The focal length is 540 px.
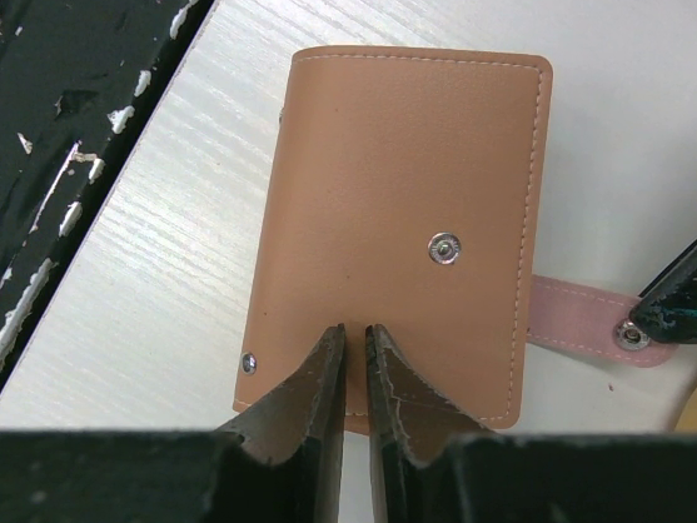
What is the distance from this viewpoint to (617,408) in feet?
0.59

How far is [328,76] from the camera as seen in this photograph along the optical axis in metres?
0.15

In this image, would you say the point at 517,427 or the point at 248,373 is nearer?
the point at 248,373

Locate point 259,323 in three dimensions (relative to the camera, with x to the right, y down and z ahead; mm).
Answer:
(-25, 18, 156)

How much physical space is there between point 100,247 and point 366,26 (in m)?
0.10

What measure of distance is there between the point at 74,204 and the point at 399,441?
0.14m

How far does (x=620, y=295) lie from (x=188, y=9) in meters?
0.16

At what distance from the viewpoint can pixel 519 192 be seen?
0.14 meters

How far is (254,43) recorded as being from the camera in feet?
0.54

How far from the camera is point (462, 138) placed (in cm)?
14.5

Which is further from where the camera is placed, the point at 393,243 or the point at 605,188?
the point at 605,188

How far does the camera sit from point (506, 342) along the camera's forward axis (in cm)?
15.0

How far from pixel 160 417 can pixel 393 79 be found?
125 mm

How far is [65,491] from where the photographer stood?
0.03 meters

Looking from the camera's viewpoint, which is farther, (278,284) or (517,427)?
(517,427)

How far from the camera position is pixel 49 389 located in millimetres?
170

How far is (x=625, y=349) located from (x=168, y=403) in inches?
5.74

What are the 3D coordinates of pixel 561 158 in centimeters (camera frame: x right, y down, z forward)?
(6.8, -3.3, 17.1)

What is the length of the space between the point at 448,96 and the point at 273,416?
0.10 metres

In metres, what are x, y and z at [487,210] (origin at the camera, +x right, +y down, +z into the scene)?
(0.038, -0.014, 0.146)

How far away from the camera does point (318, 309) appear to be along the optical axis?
0.15 metres
